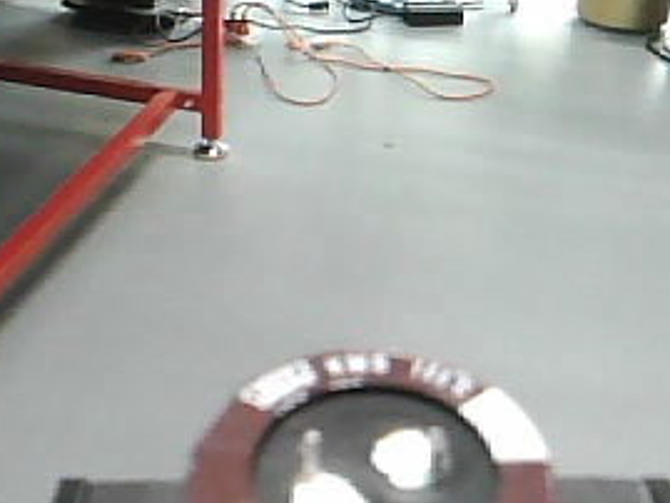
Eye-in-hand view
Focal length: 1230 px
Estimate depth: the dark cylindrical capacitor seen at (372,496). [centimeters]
around 9.6cm
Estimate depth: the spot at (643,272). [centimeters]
around 232.3cm
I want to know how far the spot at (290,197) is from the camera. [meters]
around 2.517m
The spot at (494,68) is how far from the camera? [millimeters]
around 3205mm
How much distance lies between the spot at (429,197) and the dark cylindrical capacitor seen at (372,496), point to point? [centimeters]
around 246.1cm
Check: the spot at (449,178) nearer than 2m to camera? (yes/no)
no
